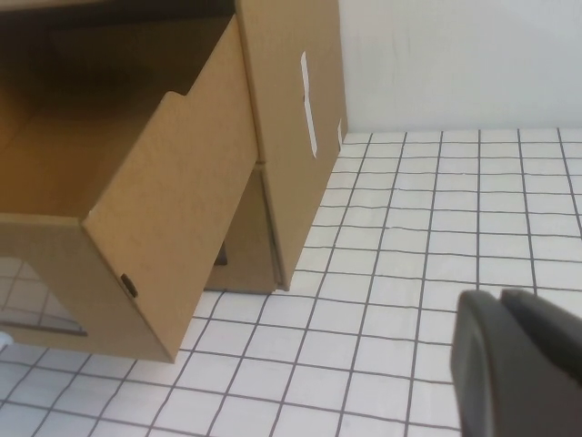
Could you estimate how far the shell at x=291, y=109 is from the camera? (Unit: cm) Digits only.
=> 52.4
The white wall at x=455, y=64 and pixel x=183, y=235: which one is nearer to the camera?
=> pixel x=183, y=235
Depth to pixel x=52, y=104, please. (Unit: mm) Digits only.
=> 556
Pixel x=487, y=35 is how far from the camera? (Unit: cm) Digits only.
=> 67.3
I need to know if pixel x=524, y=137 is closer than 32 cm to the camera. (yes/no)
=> no
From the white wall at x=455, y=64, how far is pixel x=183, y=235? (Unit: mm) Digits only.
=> 504
